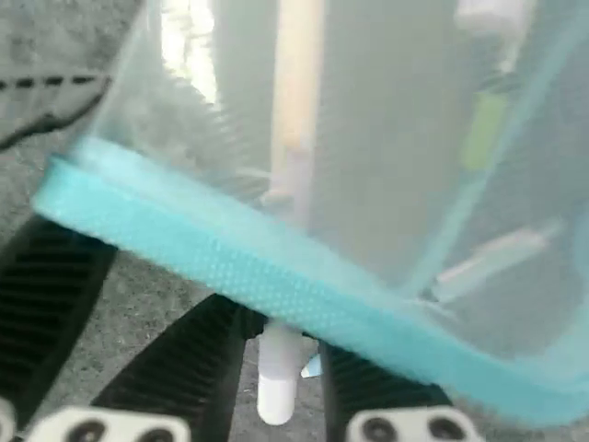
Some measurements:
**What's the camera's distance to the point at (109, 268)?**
The camera sees the point at (109, 268) at a depth of 0.110 m.

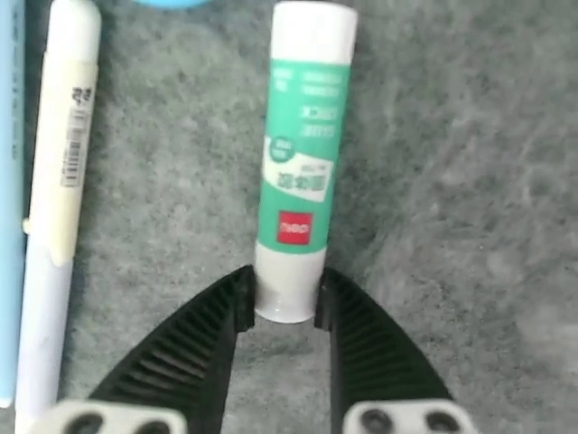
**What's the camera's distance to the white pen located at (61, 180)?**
The camera sees the white pen located at (61, 180) at a depth of 0.111 m.

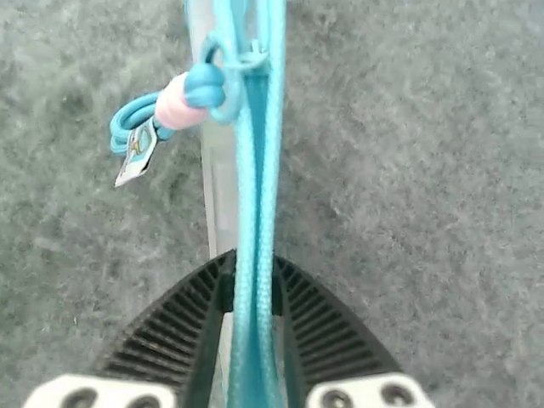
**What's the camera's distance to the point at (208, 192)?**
The camera sees the point at (208, 192) at a depth of 0.214 m.

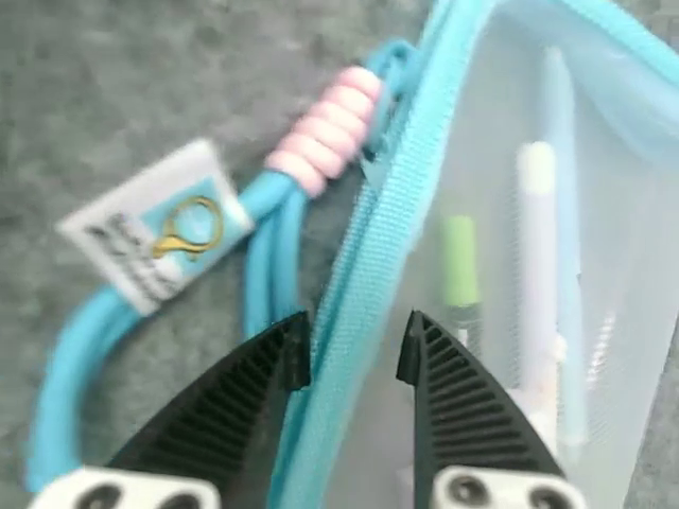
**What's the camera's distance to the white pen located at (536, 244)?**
The camera sees the white pen located at (536, 244) at a depth of 0.166 m.

